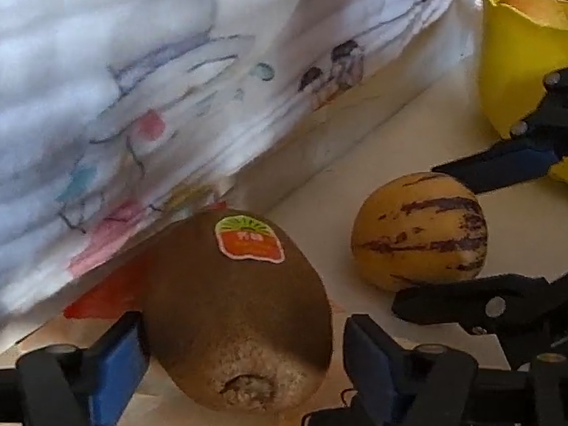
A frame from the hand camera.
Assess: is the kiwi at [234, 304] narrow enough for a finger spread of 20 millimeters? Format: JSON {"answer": false}
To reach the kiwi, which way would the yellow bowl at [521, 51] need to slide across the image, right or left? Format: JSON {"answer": "left"}
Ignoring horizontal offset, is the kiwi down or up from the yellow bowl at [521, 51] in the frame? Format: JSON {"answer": "down"}
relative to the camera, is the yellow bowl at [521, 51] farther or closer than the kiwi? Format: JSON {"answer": "farther"}
